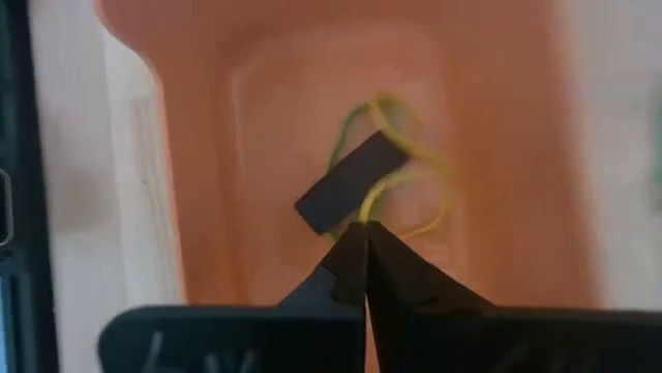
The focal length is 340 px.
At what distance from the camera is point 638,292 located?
0.163 m

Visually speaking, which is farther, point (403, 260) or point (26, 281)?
point (26, 281)

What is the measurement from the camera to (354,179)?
0.543ft

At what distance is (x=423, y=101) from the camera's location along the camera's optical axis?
0.173 meters

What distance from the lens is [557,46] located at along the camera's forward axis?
6.61 inches

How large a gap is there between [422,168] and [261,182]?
84 mm

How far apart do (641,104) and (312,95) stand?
16.3 cm

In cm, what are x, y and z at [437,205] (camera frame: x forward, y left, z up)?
(17.1, -5.5, -1.0)

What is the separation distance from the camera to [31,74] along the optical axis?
196 millimetres

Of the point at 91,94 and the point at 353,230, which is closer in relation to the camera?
the point at 353,230

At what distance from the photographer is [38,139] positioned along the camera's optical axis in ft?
0.641

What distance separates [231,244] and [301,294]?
0.391 feet

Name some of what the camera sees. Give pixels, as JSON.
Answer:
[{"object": "thin yellow rubber band", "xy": [415, 177]}]

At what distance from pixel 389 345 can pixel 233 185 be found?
0.122 m

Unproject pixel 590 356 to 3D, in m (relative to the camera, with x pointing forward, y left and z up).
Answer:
(0.035, -0.027, -0.018)

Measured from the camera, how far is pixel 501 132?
169 millimetres

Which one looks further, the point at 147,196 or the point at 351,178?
the point at 147,196

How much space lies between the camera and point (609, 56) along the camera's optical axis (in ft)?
0.543
